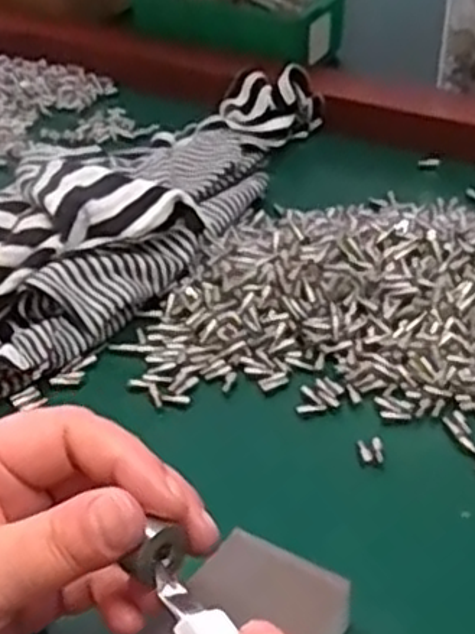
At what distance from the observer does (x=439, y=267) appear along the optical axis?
1.550 feet

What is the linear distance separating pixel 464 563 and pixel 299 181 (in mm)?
367

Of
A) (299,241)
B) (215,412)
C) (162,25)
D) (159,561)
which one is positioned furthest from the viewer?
(162,25)

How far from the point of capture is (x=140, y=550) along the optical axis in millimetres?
247

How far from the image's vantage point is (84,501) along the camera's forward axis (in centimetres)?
24.4

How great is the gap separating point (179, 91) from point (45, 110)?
3.96 inches

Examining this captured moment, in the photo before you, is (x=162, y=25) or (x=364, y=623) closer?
(x=364, y=623)

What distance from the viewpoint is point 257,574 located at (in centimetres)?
30.8

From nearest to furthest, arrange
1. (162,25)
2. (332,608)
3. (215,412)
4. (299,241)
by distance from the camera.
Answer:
(332,608) → (215,412) → (299,241) → (162,25)

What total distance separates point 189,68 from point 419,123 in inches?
7.79

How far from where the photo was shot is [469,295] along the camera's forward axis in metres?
0.453

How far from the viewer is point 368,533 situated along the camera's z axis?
14.03 inches

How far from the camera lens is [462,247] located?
0.484 meters

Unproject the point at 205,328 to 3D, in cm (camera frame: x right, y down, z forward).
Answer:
(-1.6, 0.7, 45.5)

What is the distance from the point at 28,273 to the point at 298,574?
0.220 metres

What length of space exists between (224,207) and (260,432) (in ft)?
0.583

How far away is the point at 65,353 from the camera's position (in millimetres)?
437

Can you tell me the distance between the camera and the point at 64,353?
1.432 ft

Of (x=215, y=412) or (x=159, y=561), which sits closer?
(x=159, y=561)

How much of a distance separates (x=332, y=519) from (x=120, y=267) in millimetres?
177

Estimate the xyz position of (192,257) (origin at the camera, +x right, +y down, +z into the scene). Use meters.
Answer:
(-0.023, -0.029, 0.488)

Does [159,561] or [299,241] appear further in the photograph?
[299,241]

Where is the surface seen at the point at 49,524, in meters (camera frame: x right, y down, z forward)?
(-0.052, 0.057, 0.243)
